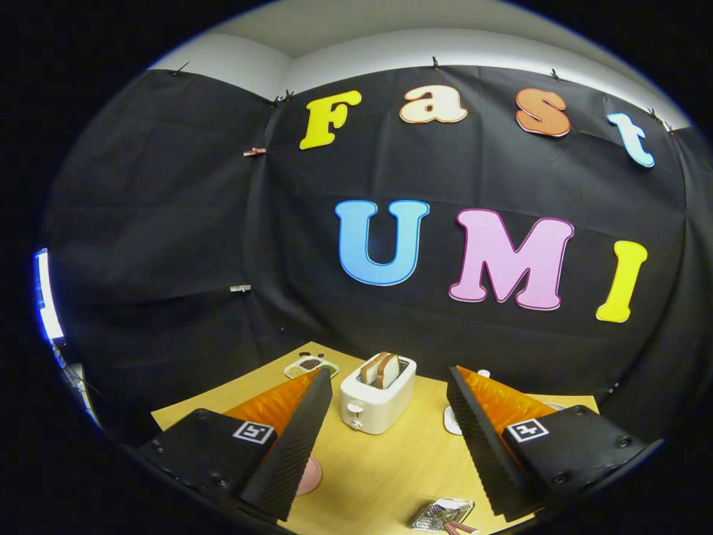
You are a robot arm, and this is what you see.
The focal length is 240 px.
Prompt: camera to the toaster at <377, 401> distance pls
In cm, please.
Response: roughly 42.1 centimetres

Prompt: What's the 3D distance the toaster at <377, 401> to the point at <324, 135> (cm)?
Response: roughly 100.2 centimetres

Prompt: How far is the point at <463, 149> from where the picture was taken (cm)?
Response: roughly 58.0 centimetres

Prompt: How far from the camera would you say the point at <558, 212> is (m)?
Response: roughly 0.472 metres

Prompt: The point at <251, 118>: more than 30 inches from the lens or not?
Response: yep

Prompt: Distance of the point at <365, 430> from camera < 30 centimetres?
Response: nope

